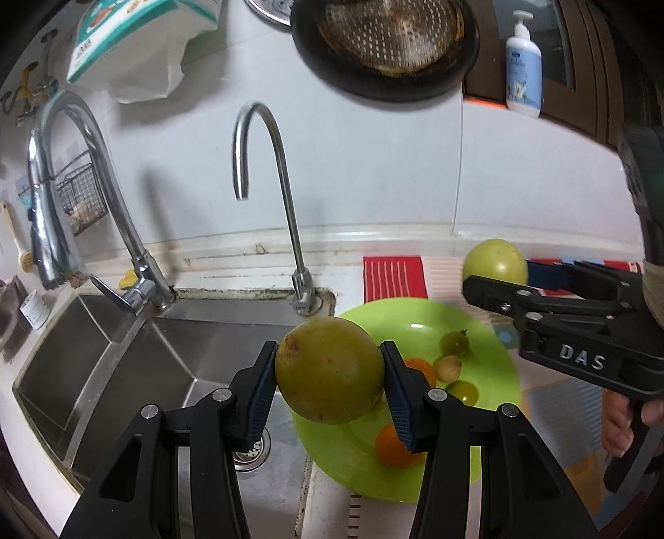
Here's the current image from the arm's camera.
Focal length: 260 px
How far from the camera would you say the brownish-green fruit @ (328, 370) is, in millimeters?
I'd say 87 millimeters.
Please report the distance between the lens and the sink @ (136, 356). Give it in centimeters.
Depth: 32.5 centimeters.
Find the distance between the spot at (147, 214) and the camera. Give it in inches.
Depth: 15.2 inches.
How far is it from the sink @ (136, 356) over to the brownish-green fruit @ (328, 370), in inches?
Around 16.2 inches.
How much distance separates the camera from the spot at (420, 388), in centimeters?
The spot at (420, 388) sits about 7.8 centimeters away.
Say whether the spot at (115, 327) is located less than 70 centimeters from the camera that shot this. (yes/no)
yes
